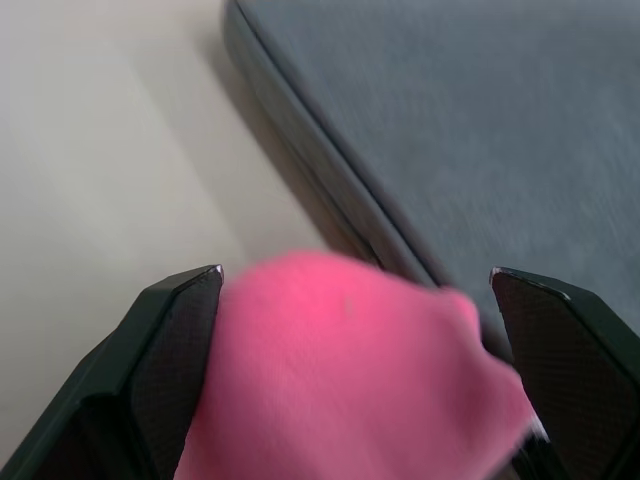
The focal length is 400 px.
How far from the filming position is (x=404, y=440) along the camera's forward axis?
0.080 m

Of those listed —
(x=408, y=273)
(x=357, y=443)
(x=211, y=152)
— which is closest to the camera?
(x=357, y=443)

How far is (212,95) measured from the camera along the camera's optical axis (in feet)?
0.577

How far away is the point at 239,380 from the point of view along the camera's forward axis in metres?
0.079

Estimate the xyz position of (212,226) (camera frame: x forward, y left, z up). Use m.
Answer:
(0.143, 0.040, 0.005)

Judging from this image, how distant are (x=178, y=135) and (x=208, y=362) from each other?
108mm

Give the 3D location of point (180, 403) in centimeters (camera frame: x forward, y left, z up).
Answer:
(7.2, 2.6, -3.0)

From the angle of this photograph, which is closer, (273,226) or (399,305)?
(399,305)

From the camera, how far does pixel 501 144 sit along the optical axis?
14.6 cm

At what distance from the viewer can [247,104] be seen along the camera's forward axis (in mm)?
177

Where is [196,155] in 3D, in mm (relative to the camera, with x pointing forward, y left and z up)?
(157, 50, 34)

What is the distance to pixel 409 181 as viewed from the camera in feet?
0.419

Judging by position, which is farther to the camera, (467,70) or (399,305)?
(467,70)

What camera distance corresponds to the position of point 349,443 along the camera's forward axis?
2.99 inches

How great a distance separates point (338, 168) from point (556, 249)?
7.7 centimetres

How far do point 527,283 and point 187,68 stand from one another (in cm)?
16.9

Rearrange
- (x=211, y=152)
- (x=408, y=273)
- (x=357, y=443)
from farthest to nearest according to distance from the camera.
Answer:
1. (x=211, y=152)
2. (x=408, y=273)
3. (x=357, y=443)

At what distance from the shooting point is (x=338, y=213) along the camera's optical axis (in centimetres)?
14.9

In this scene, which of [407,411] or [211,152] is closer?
[407,411]

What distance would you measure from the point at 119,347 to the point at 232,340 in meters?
0.026

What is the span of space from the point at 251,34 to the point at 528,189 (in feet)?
0.397

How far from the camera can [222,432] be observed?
0.077 metres

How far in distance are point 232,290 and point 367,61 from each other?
4.24 inches
